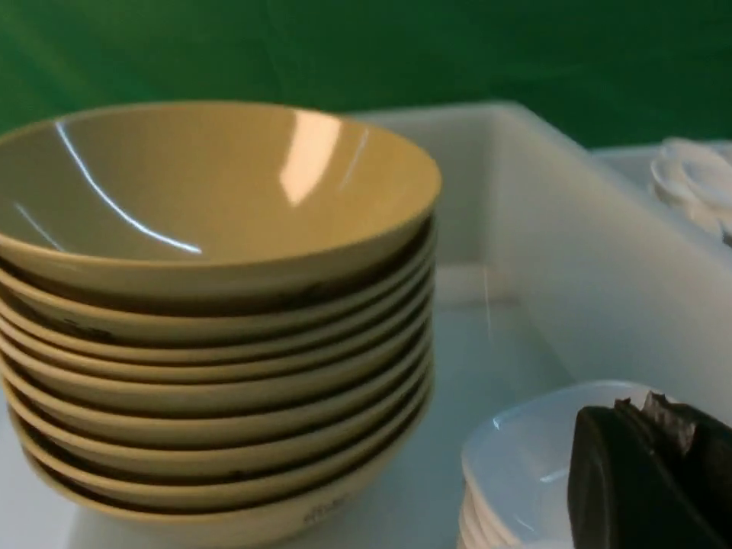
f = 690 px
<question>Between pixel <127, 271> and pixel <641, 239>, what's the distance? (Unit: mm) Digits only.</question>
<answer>294</answer>
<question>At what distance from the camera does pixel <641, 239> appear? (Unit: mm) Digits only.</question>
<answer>401</answer>
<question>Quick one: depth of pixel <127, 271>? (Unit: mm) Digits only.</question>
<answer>233</answer>
